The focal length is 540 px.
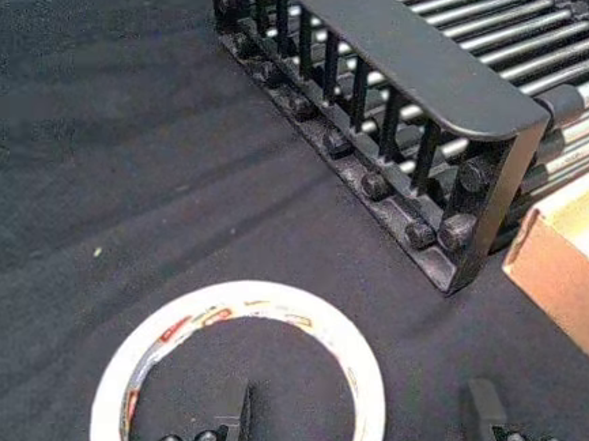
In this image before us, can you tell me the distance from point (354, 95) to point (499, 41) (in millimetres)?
143

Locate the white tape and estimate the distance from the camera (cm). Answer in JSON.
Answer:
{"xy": [367, 402], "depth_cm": 17.0}

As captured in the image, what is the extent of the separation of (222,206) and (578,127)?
0.483 ft

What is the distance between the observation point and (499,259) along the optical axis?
0.219m

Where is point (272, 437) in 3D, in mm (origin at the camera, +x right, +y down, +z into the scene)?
(-7, 71, 173)

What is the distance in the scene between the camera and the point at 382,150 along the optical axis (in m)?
0.228

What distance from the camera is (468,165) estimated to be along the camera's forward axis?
0.538 ft

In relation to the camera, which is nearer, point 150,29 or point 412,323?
point 412,323

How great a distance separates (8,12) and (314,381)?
1.018 ft

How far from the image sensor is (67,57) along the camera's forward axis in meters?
0.319

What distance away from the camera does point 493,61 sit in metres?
0.302

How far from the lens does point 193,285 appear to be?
21.4 cm

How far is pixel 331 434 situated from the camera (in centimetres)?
17.3

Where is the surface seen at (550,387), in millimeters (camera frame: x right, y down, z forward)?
(91, 60, 183)

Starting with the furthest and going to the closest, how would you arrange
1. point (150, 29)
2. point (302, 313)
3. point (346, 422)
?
point (150, 29), point (302, 313), point (346, 422)

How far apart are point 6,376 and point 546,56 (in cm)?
30.9

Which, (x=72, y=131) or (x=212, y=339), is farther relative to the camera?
(x=72, y=131)

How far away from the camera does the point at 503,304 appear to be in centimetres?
20.6
